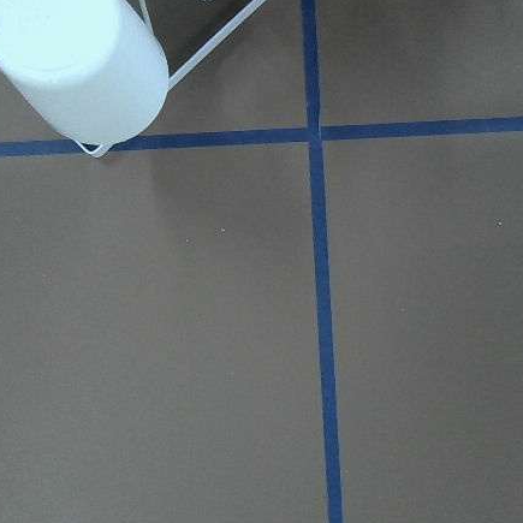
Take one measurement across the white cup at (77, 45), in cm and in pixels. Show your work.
True span ≈ 6.1 cm
Opposite edges: (21, 94), (128, 3)
Span in pixels = sqrt((128 - 21)^2 + (94 - 3)^2) = 140 px
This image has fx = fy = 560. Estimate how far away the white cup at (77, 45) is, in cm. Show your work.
Distance = focal length * true span / span in pixels = 560 * 6.1 / 140 = 24.4 cm
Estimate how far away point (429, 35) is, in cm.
38.7
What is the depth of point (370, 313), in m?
0.39
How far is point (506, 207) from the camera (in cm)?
38.7
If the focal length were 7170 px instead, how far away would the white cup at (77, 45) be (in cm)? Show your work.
Distance = focal length * true span / span in pixels = 7170 * 6.1 / 140 = 312.4 cm
